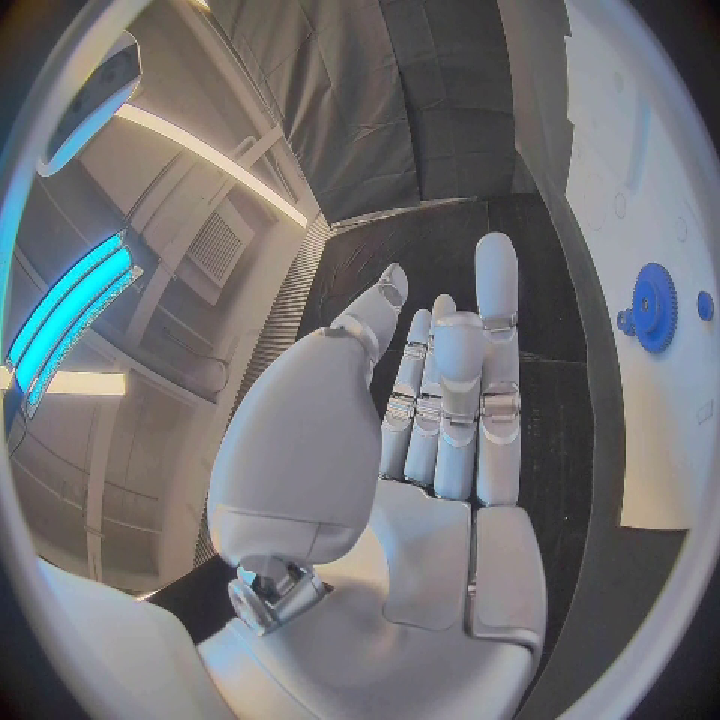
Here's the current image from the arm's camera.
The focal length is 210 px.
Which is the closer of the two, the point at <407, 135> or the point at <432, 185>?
point at <407, 135>
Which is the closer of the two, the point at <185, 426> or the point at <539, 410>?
point at <539, 410>
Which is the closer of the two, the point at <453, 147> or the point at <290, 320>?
point at <453, 147>
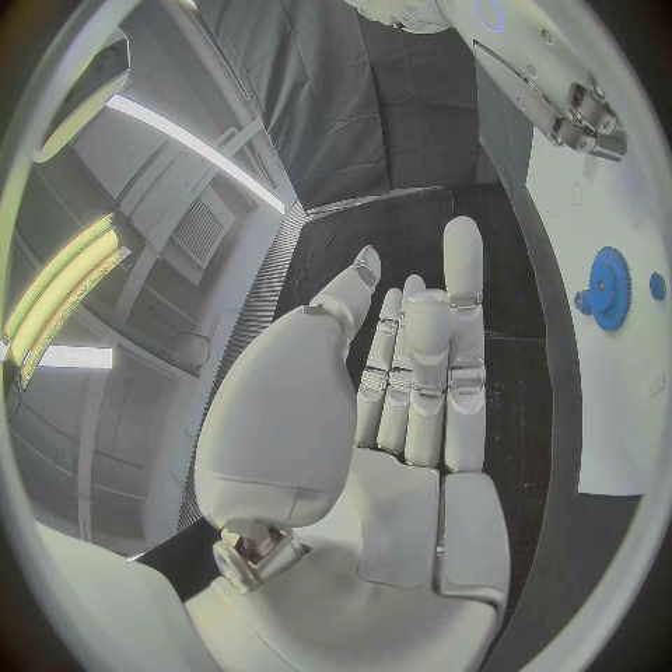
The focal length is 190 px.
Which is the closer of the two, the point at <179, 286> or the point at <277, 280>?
point at <277, 280>
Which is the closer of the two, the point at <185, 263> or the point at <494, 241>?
point at <494, 241>
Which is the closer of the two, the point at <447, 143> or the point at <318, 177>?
point at <447, 143>
